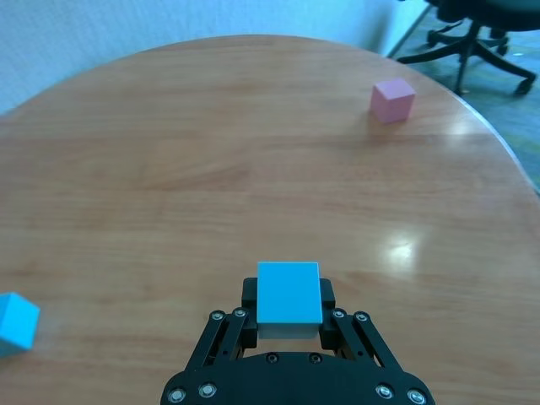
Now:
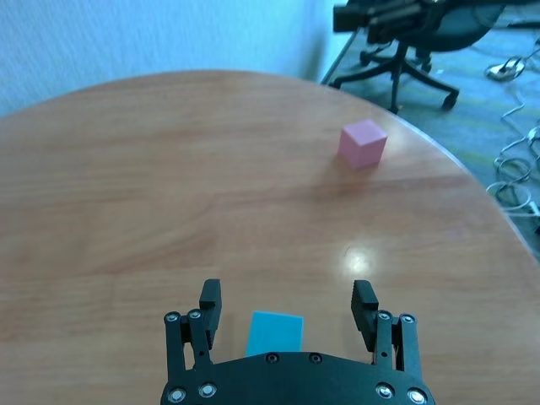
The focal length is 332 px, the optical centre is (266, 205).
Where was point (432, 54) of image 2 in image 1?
[509, 35]
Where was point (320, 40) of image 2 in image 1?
[384, 16]
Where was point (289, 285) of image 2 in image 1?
[307, 210]
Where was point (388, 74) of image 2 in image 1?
[456, 56]
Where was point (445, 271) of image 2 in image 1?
[451, 212]
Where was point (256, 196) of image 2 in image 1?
[289, 140]
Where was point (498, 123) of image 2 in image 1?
out of view
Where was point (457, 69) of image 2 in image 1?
[537, 52]
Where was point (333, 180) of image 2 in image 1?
[361, 132]
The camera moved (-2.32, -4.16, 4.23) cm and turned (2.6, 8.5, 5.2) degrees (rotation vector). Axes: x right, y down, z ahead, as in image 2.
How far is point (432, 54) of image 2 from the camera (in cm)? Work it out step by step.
Match in image 1: (509, 35)
Lens distortion: small
Without the rotation = (509, 35) rotated by (-2.6, -8.5, -5.2) degrees = (423, 50)
Shift in x = 423 - 432 = -9 px, too small to triangulate
Estimated depth ~ 204.1 cm
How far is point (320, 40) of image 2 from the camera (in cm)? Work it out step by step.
Match in image 1: (384, 16)
Lens distortion: small
Without the rotation = (384, 16) rotated by (-2.6, -8.5, -5.2) degrees = (313, 35)
Shift in x = 313 - 320 = -7 px, too small to triangulate
Estimated depth ~ 155.7 cm
